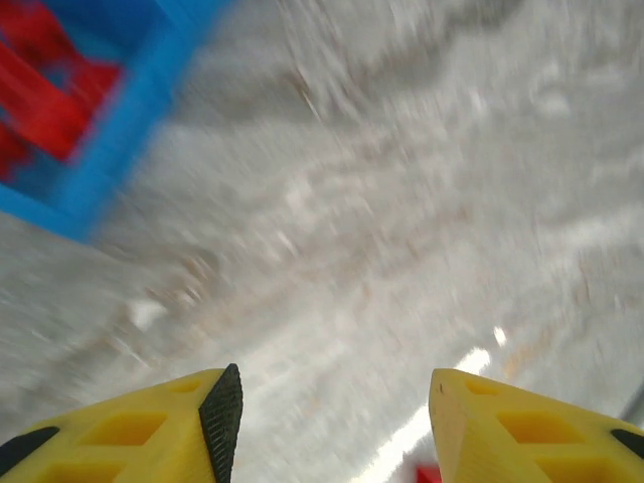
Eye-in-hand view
Tell me: pixel (176, 277) or pixel (560, 113), which is nearer the camera?
pixel (176, 277)
camera to pixel (369, 40) distance pls
No need to be exact.
32 cm
Where along the depth axis is pixel (46, 25), counting from the camera? No need to be exact.
27 cm
What's the range from the camera to pixel (4, 311)? No need to be exact.
25 cm
I need the actual distance from pixel (46, 25) to pixel (76, 328), not the on-screen one. No need to be exact.
21 cm
For my depth test, please say which of pixel (76, 328) and pixel (84, 161) is the farther object.
pixel (76, 328)
